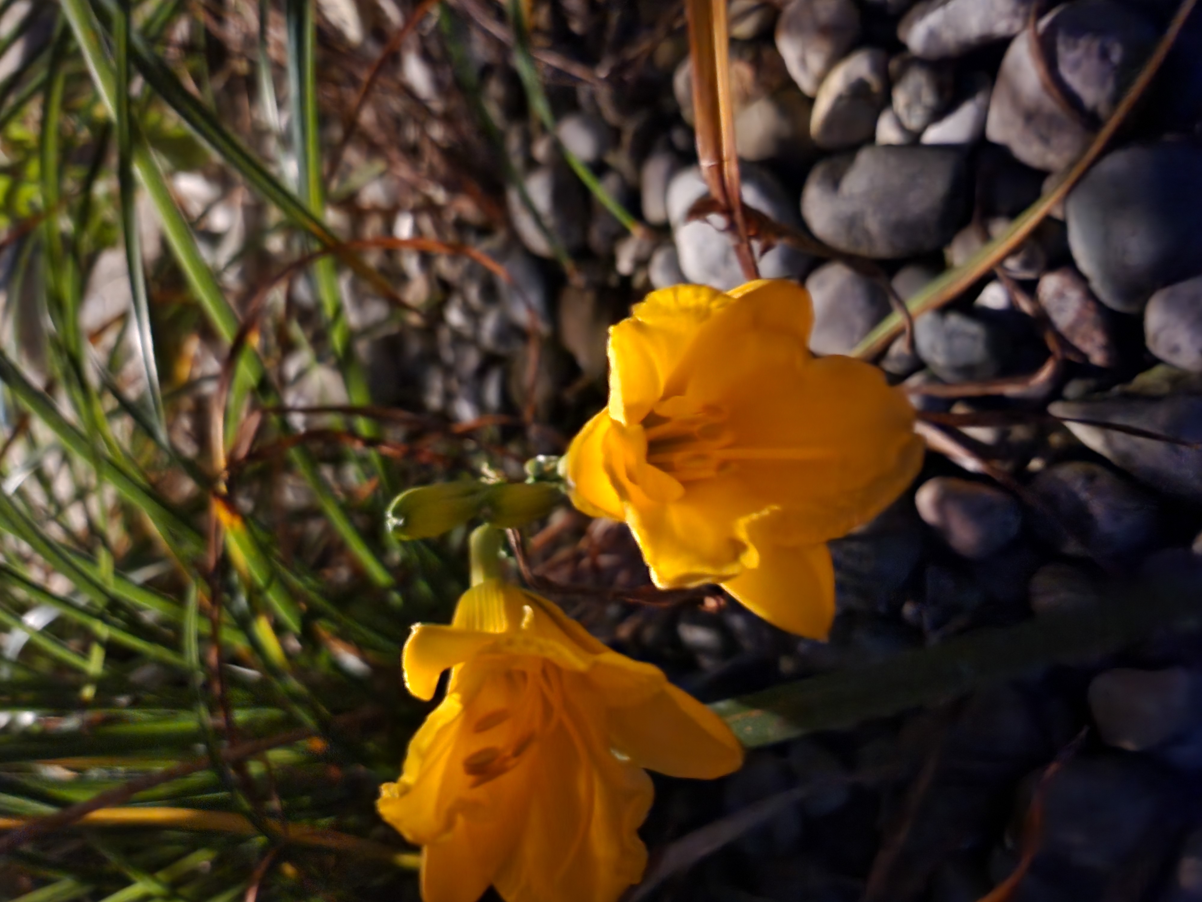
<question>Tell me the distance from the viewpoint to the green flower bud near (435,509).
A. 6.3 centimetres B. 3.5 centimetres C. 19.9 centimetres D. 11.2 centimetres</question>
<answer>C</answer>
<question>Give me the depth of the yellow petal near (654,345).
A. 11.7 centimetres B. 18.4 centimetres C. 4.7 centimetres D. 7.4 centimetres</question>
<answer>B</answer>
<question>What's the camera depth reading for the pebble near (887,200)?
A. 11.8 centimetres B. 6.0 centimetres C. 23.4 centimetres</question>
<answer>C</answer>
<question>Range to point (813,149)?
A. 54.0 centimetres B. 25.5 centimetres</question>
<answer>B</answer>
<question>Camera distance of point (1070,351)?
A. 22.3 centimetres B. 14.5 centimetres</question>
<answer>A</answer>
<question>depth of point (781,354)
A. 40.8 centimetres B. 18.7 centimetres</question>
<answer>B</answer>
